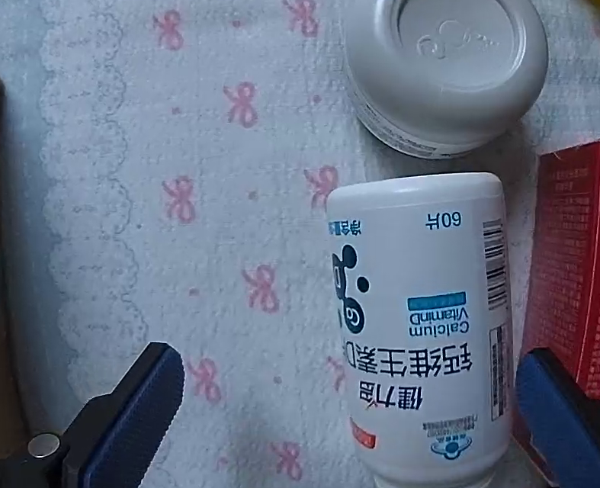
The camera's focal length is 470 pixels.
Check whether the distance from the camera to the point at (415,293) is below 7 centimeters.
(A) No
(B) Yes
A
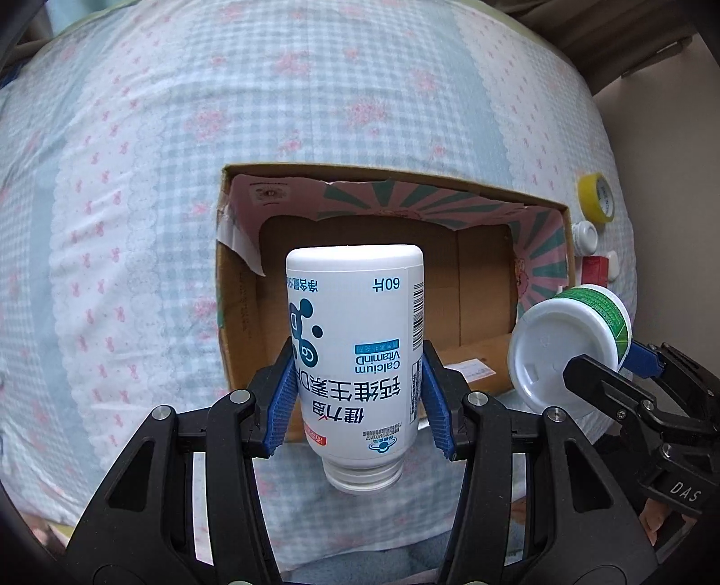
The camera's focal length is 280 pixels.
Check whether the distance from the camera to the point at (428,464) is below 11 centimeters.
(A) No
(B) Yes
A
